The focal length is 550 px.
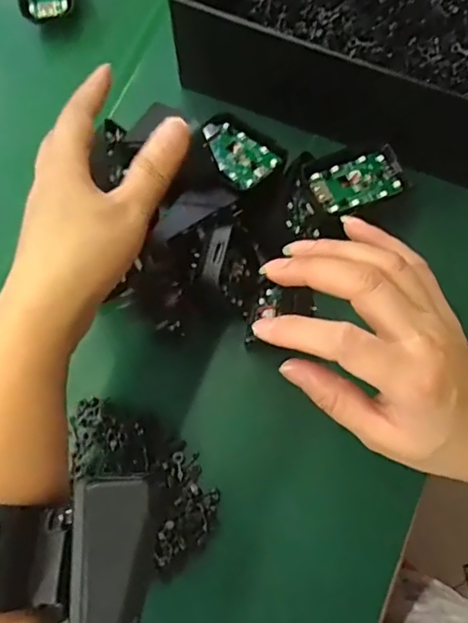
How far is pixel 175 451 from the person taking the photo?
34.5cm

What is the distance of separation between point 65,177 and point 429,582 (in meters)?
0.427

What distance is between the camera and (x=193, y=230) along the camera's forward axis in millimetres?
353

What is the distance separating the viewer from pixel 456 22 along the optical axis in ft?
1.349

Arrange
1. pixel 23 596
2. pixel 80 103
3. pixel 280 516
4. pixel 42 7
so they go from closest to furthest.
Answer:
pixel 23 596
pixel 80 103
pixel 280 516
pixel 42 7

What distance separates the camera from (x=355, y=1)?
397mm

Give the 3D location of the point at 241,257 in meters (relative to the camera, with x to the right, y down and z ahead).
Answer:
(0.005, -0.035, 0.358)

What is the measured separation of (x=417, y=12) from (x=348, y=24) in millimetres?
68

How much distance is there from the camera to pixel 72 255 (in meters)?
0.236

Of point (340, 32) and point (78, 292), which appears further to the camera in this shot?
point (340, 32)

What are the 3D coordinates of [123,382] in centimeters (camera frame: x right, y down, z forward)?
(-7.3, 4.6, 36.3)

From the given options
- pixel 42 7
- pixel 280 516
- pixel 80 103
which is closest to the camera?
pixel 80 103

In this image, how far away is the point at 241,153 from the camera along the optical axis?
36.6 centimetres

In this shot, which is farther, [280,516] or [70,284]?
[280,516]

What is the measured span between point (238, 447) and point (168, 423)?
0.160ft

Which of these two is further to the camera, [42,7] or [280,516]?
[42,7]

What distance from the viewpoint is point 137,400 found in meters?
0.365

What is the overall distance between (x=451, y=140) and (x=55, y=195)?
0.280 metres

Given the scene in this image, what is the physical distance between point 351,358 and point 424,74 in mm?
243

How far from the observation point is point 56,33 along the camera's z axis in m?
0.438

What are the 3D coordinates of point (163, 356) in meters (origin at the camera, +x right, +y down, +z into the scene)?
(-0.047, 0.030, 0.365)

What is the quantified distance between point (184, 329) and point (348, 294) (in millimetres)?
140

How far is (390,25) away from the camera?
0.407 meters
